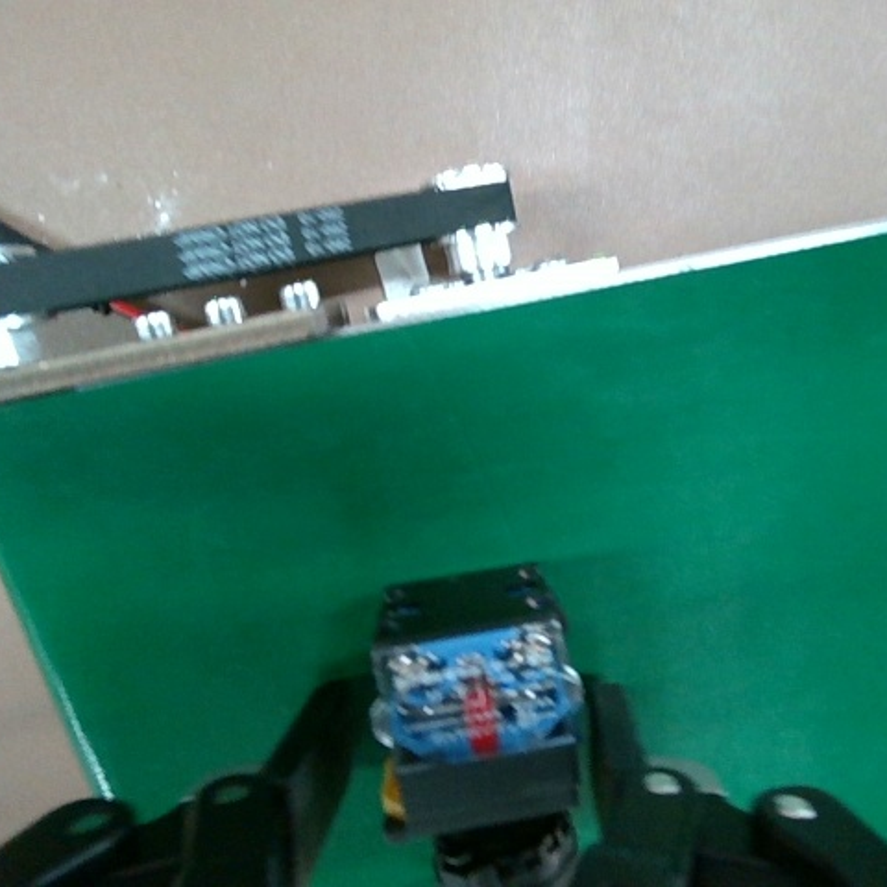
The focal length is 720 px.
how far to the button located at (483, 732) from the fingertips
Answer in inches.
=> I estimate 1.7 inches.
